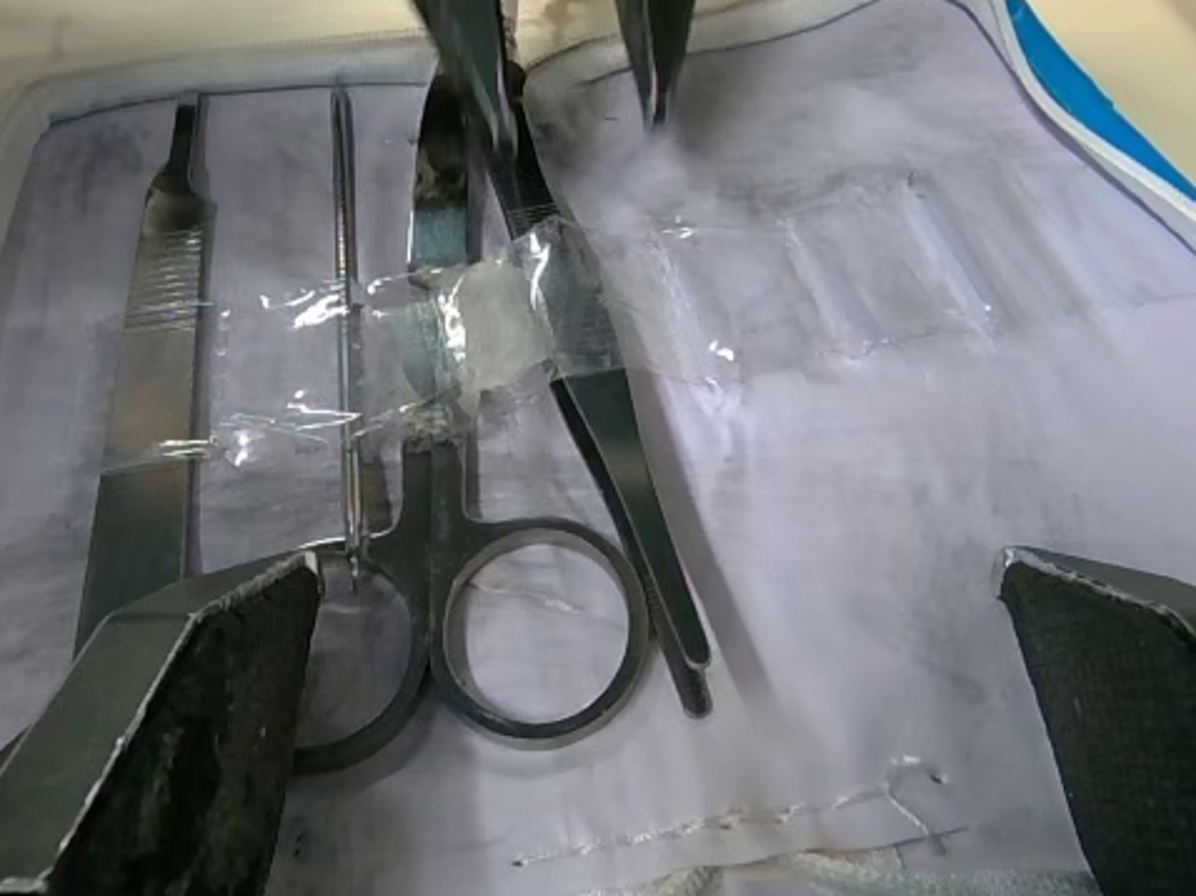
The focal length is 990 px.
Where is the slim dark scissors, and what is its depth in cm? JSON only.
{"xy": [434, 546], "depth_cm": 10.8}
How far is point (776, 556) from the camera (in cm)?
10.6
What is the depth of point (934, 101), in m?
0.156
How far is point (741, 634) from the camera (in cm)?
10.0
